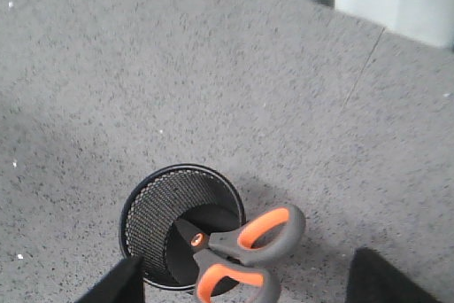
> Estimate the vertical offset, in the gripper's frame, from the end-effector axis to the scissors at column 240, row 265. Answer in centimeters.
7.1 centimetres down
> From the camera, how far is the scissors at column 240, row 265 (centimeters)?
25.1 centimetres
